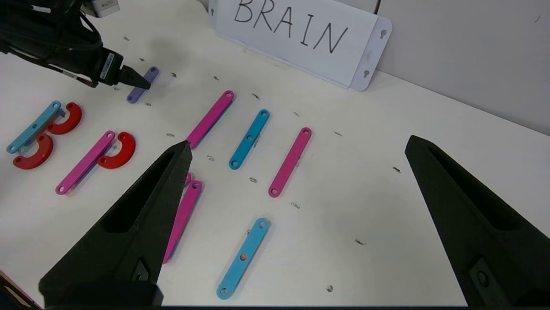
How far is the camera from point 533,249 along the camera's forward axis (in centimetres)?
7.4

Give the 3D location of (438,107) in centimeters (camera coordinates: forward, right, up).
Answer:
(46.6, 27.2, 8.4)

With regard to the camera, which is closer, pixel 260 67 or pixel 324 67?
pixel 324 67

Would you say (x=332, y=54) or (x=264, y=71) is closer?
(x=332, y=54)

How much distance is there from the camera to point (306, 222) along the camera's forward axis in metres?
0.41

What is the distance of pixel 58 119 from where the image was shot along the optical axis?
0.52 meters

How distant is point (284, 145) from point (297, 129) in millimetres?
36

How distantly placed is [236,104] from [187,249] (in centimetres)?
25.2

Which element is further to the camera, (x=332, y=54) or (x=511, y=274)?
(x=332, y=54)

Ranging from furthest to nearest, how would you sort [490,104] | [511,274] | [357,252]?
[490,104], [357,252], [511,274]

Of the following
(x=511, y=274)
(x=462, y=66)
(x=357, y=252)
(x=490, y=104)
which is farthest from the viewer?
(x=490, y=104)

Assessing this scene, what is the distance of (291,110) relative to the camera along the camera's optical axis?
0.49 metres

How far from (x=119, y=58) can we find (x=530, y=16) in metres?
0.55

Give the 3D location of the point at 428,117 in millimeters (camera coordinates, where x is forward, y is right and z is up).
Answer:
(461, 251, 67)

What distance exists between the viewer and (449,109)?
463mm

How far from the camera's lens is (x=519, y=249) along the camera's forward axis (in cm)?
7.4

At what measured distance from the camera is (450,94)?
46.7cm

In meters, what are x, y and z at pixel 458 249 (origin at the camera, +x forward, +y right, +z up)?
(0.094, 0.061, -0.031)

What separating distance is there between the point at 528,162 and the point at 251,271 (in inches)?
17.48

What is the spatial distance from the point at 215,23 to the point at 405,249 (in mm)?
527

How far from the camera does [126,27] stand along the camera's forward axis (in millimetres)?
599

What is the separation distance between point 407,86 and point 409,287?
323 millimetres

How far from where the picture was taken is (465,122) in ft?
1.48
